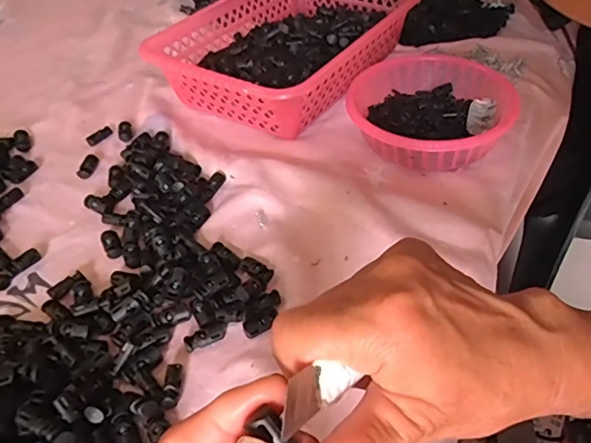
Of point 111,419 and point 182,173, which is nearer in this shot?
point 111,419

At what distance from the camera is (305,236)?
0.441 meters

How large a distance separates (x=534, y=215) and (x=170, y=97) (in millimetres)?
511

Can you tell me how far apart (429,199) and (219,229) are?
191 millimetres

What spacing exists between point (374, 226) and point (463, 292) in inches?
9.02

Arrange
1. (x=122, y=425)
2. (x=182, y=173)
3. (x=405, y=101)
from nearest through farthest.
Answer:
(x=122, y=425)
(x=182, y=173)
(x=405, y=101)

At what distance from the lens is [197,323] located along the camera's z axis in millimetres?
394

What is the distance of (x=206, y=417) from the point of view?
18.8cm

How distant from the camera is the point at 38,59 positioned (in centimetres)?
72.7

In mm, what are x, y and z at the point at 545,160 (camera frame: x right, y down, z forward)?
(291, -71, 559)

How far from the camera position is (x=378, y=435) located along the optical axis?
0.180 meters

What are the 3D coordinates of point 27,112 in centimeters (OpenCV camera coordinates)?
(-30.6, -12.7, 63.4)

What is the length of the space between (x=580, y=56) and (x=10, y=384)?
0.671m

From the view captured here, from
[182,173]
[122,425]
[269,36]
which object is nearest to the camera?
[122,425]

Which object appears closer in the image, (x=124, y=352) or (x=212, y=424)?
(x=212, y=424)

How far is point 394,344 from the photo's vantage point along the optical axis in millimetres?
181

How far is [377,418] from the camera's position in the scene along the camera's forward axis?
0.608 ft

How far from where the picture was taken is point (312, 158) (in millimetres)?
521

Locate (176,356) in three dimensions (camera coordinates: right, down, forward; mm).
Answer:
(-82, 96, 378)

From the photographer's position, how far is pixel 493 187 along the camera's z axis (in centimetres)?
46.4

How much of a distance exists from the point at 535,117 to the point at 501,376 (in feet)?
1.470

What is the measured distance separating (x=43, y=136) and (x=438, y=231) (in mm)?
431

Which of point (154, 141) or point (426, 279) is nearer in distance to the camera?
point (426, 279)
